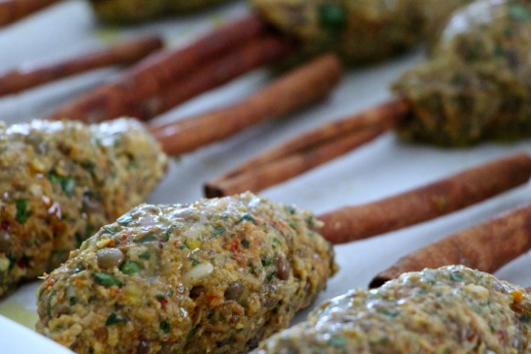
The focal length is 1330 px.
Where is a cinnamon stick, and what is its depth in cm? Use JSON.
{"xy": [158, 73], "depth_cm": 40.3}
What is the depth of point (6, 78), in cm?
40.2
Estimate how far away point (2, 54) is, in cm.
46.1
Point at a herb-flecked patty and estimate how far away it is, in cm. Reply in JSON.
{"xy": [185, 286], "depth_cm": 28.4}
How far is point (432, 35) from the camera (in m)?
0.44
